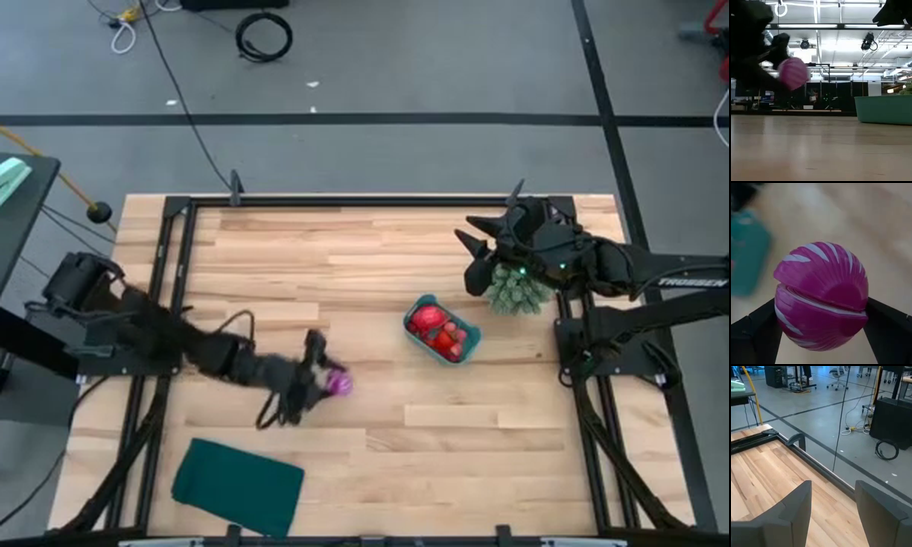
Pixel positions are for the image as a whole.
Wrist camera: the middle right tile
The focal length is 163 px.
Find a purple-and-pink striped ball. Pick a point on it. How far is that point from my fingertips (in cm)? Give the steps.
Where the fingertips would meet: pixel (822, 303), depth ≈ 11.0 cm
Purple-and-pink striped ball: pixel (820, 294), depth ≈ 7.1 cm
Ahead = object depth - fingertip depth = 7.1 - 11.0 = -3.9 cm
Right of the fingertips ≈ -0.4 cm
Down from the fingertips ≈ -1.1 cm
Distance = √(ahead² + right² + down²) = √((-3.9)² + (-0.4)² + (-1.1)²) = 4.1 cm
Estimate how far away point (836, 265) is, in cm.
7.4
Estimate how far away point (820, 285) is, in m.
0.07
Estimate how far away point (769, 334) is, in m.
0.07
